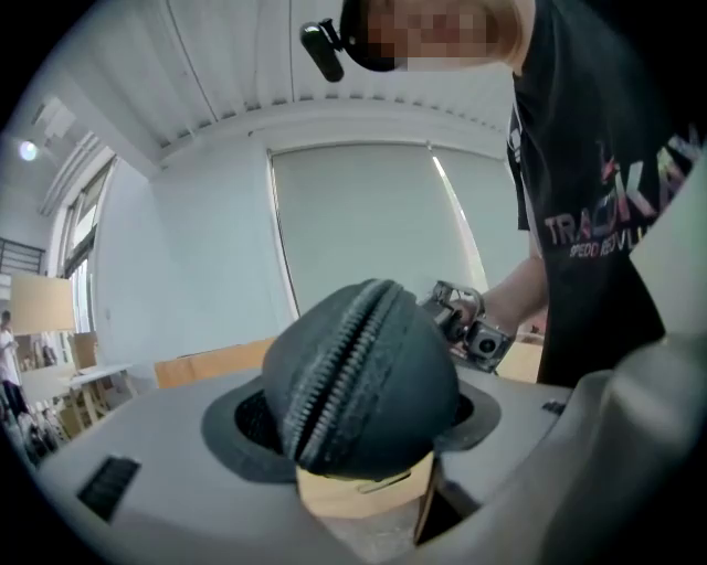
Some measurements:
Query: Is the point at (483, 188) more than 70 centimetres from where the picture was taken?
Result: Yes.
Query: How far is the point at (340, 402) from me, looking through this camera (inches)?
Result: Roughly 2.4 inches.
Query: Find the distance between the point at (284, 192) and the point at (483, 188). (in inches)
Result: Roughly 89.1 inches.
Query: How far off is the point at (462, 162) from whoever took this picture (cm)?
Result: Roughly 162.3 centimetres.
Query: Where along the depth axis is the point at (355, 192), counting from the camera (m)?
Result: Roughly 1.297 metres.
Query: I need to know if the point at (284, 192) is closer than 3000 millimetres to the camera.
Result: Yes.
